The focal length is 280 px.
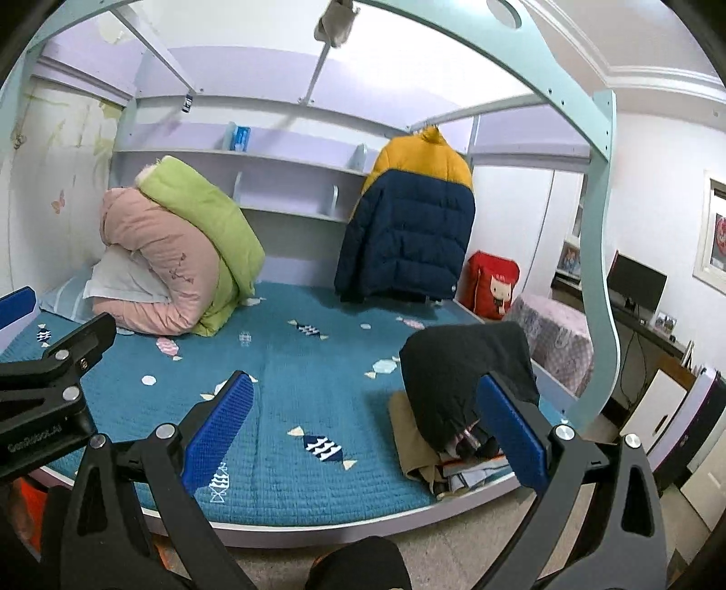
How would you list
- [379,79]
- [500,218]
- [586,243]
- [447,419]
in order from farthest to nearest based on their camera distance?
[500,218] → [379,79] → [586,243] → [447,419]

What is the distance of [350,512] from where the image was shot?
42.4cm

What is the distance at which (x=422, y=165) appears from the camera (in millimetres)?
1094

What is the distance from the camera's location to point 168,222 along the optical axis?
73.3 cm

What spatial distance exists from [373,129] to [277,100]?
1.718 feet

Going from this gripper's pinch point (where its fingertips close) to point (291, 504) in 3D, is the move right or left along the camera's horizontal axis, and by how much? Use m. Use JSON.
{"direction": "left", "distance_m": 0.129}

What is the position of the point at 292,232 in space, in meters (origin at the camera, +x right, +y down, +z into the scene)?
(-0.344, -0.336, 1.397)

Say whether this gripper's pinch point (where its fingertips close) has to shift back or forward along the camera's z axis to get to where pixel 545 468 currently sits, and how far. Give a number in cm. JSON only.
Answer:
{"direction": "back", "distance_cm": 7.2}

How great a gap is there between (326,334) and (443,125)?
4.245 ft

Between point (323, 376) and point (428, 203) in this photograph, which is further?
point (428, 203)

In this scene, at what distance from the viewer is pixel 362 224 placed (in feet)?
3.672

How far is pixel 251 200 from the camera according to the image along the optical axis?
124.1cm

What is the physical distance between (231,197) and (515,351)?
1327 mm

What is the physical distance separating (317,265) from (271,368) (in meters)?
0.810

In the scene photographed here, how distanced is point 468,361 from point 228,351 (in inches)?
27.46

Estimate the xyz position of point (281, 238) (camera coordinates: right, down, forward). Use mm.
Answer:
(-405, -306, 1395)

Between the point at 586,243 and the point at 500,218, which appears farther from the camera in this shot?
the point at 500,218

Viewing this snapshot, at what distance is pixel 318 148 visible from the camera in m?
1.243

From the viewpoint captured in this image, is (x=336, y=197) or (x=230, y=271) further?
(x=336, y=197)

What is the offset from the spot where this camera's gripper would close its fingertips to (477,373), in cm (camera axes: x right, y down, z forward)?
(25.1, 12.7, 40.4)

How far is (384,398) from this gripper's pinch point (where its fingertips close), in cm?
69.8

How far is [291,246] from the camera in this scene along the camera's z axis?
4.683ft

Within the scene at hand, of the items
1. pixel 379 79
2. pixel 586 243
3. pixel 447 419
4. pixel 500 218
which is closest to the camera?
pixel 447 419

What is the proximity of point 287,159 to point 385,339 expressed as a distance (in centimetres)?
93.8

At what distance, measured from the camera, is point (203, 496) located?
35.2 cm

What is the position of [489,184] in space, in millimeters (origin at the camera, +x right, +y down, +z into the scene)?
(863, -735, 1579)

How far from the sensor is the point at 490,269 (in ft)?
5.583
